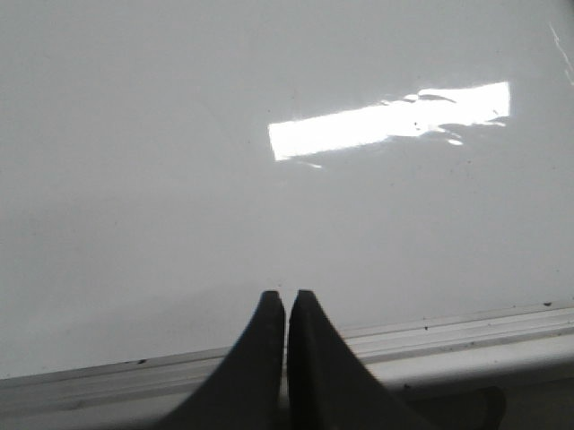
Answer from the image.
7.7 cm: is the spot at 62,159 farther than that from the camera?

yep

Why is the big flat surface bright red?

The big flat surface isn't red; it's whitish grey.

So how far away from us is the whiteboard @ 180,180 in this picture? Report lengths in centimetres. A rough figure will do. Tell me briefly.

The depth of the whiteboard @ 180,180 is 16 cm.

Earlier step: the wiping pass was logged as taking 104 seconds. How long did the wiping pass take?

The wiping pass took 104 seconds.

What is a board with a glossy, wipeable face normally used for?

It is normally used for writing or drawing with dry-erase markers.

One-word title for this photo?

Whiteboard

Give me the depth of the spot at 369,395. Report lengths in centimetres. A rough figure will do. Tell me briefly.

The estimated depth of the spot at 369,395 from the camera is 7 cm.

